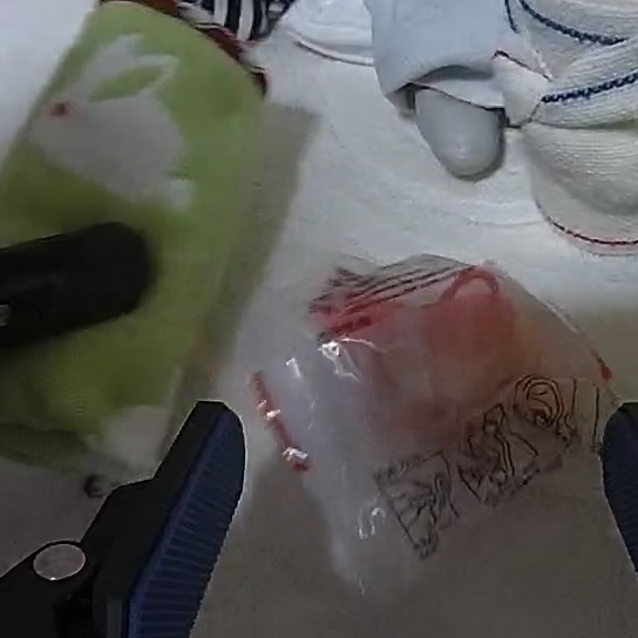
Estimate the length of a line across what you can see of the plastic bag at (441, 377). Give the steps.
Actual size ≈ 5.6 cm
Edges: (292, 470), (551, 310)
Size in pixels = sqrt((551 - 292)^2 + (470 - 310)^2) = 304 px
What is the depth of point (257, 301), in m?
0.18
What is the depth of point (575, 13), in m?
0.12
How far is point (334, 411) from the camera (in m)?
0.12
